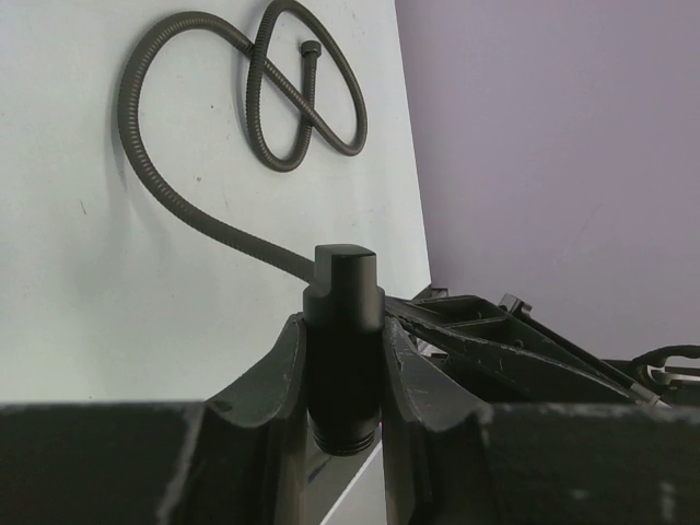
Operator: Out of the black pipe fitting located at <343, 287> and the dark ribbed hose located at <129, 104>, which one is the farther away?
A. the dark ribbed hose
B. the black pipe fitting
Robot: A
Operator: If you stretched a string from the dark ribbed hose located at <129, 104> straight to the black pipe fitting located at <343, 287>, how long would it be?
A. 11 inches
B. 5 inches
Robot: A
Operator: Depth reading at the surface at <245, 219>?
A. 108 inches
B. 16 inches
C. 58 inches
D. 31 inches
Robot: B
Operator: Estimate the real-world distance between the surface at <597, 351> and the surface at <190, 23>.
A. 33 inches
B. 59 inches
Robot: A
